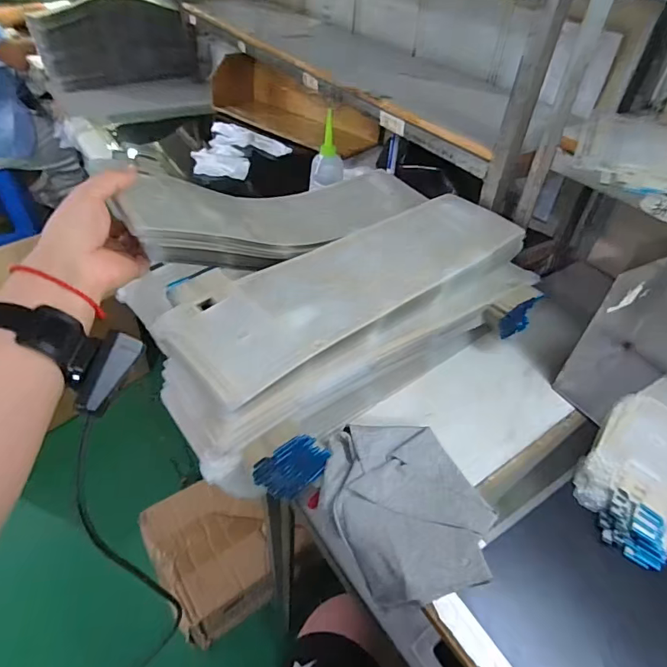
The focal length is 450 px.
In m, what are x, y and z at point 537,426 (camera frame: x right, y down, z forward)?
(0.242, 0.110, 0.531)

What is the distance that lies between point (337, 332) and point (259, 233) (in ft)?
0.59

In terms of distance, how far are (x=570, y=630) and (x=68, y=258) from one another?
1.682ft

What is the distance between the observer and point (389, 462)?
0.46 meters

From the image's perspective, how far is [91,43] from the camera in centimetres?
130.6

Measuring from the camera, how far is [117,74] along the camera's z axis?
54.74 inches

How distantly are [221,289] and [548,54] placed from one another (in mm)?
447

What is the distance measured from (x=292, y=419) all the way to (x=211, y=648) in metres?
0.93

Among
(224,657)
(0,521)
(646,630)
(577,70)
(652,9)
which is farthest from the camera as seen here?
(224,657)

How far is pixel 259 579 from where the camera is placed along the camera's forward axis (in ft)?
3.35

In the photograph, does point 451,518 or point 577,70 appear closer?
point 451,518

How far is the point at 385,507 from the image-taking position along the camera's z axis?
42.4 centimetres

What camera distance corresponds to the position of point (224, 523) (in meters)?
1.06

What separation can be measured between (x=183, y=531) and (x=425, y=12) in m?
1.25

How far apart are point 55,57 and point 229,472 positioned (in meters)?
1.46

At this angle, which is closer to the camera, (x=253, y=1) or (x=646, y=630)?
(x=646, y=630)

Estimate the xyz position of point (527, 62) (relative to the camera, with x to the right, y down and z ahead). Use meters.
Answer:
(0.218, -0.305, 0.502)

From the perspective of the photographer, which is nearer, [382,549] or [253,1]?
[382,549]

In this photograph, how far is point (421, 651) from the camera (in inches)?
19.92

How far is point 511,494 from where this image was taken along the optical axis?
0.45m

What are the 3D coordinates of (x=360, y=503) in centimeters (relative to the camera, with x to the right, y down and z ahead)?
(2.6, 16.1, 42.5)

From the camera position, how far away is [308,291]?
0.44 m

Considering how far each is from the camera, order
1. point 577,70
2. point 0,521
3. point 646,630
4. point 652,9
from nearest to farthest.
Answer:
point 0,521 < point 646,630 < point 577,70 < point 652,9
